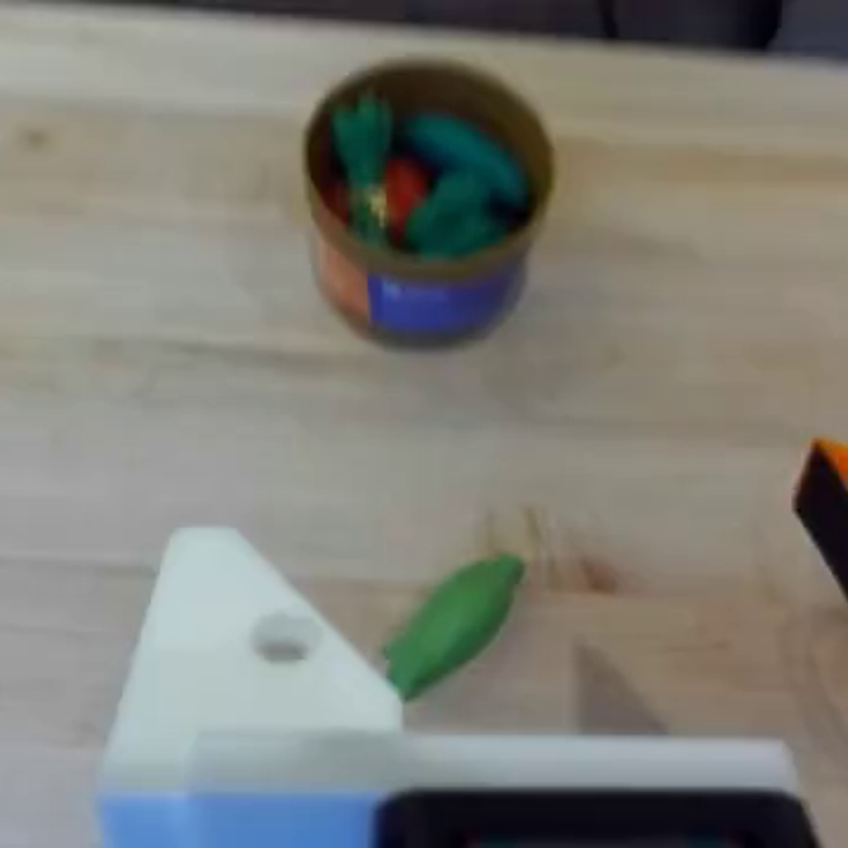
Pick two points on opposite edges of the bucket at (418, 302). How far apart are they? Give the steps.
Physical size ≈ 16.0 cm
Opposite edges: (428, 60), (428, 342)
Apparent size = 342 − 60 = 282 px
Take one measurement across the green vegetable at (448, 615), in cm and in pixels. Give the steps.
Physical size ≈ 3.7 cm
Opposite edges: (428, 595), (482, 649)
Apparent size = √((482 − 428)² + (649 − 595)²) = 76 px
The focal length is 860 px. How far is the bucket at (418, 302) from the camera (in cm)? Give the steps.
Depth = focal length × physical size ÷ apparent size = 860 × 16.0 ÷ 282 = 48.8 cm
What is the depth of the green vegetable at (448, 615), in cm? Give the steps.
Depth = focal length × physical size ÷ apparent size = 860 × 3.7 ÷ 76 = 41.9 cm
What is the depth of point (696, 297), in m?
0.55
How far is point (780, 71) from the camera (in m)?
0.64
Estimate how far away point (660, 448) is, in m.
0.50
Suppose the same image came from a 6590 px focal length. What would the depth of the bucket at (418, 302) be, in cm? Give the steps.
Depth = focal length × physical size ÷ apparent size = 6590 × 16.0 ÷ 282 = 373.9 cm
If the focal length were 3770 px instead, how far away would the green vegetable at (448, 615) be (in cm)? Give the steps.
Depth = focal length × physical size ÷ apparent size = 3770 × 3.7 ÷ 76 = 183.5 cm
